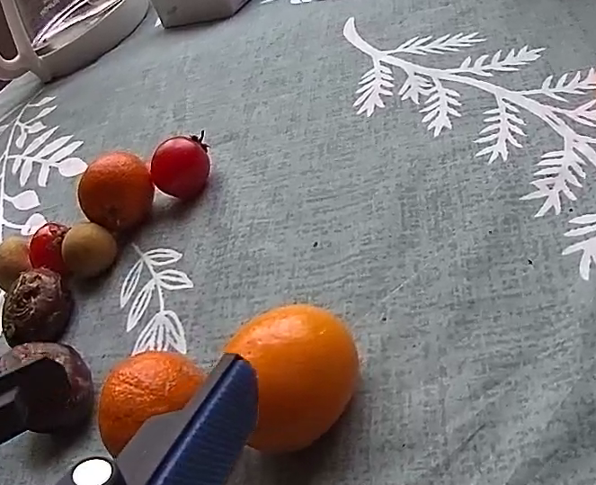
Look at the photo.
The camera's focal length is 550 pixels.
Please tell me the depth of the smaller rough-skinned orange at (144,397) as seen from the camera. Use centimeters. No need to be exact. 15cm
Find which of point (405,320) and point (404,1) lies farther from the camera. Point (404,1)
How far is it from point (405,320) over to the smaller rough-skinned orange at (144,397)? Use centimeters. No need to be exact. 8cm
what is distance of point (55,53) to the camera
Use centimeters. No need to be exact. 51cm
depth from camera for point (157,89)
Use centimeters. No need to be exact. 37cm
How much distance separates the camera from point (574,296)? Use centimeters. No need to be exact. 15cm
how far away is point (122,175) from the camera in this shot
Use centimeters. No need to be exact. 26cm
